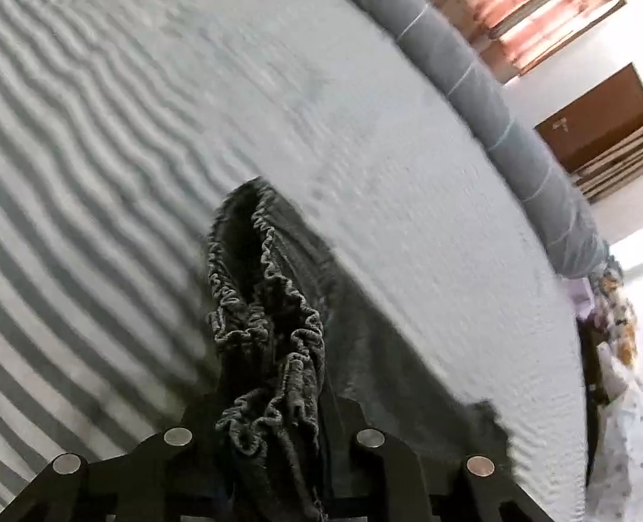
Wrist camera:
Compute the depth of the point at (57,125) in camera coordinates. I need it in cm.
14.3 centimeters.

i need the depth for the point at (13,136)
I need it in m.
0.123 meters.

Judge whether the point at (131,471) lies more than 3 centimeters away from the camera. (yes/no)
Yes.

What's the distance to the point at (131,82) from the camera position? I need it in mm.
187 millimeters.

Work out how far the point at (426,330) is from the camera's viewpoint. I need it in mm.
302 millimeters.

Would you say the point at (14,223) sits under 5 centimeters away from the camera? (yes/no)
No.

